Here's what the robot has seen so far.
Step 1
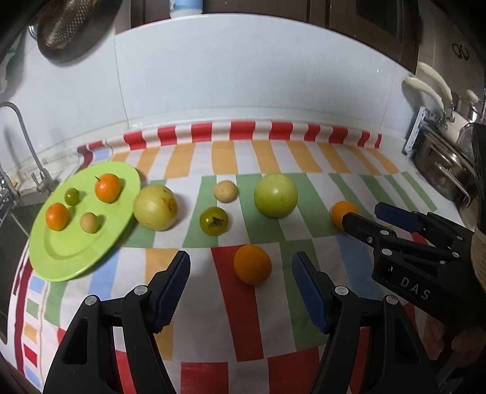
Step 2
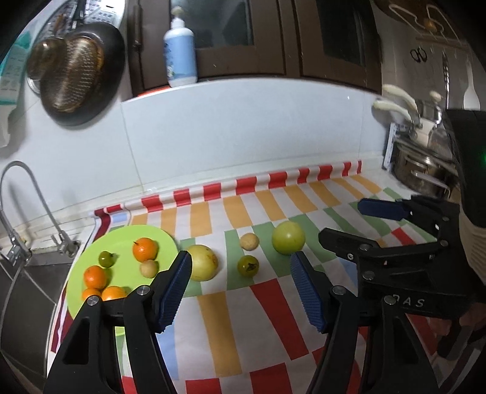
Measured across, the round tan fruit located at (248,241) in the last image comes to 2.8 centimeters.
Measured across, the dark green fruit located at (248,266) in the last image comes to 2.8 centimeters.
